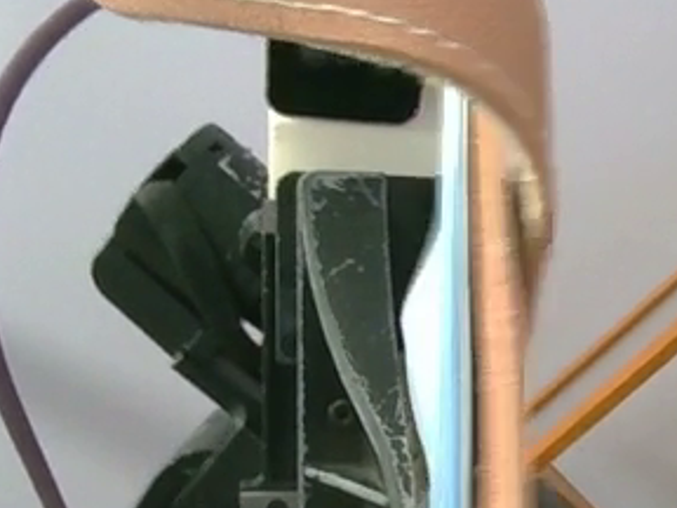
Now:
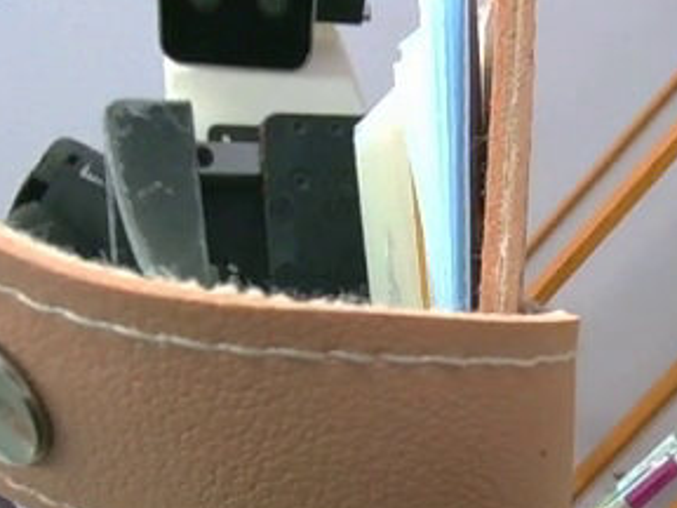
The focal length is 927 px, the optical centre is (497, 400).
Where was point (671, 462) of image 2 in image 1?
out of view
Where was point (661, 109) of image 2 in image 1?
out of view
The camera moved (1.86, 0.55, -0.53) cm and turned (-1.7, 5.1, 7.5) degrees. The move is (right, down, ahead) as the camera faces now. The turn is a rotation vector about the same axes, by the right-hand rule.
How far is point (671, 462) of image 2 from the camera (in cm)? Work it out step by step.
Match in image 1: out of view, so can't triangulate
Depth by eye ≈ 53.9 cm
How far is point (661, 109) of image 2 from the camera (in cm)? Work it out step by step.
Match in image 1: out of view, so can't triangulate
Depth by eye ≈ 57.1 cm
